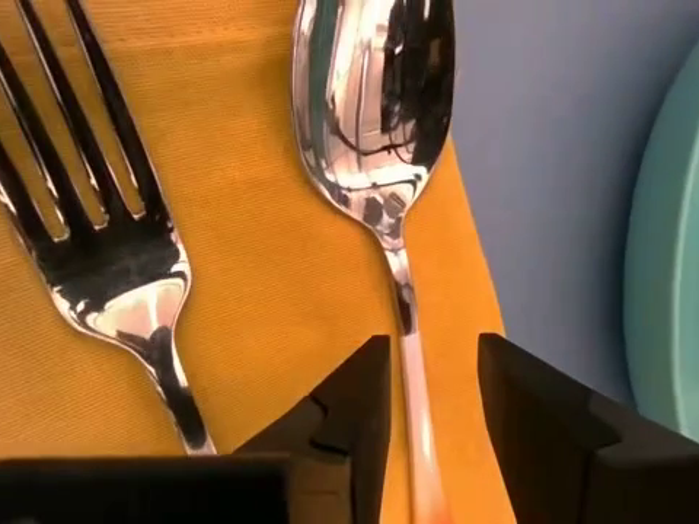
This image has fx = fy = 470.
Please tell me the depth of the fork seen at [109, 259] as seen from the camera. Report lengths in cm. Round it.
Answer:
Somewhere near 10 centimetres.
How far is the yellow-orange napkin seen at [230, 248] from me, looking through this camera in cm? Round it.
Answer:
Looks like 11 centimetres.
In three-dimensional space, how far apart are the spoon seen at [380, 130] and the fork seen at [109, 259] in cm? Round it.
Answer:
Just about 7 centimetres.
